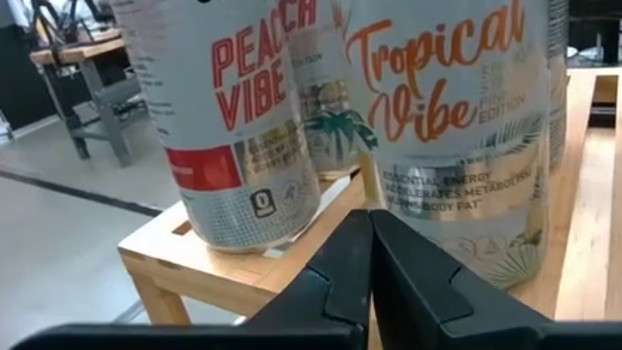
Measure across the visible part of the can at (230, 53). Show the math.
Real size: about 5.2 cm
Opposite edges: (139, 81), (284, 38)
Size in the image = sqrt((284 - 139)^2 + (81 - 38)^2) = 151 px
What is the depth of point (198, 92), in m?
0.15
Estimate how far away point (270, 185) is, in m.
0.17
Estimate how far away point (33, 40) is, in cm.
328.6
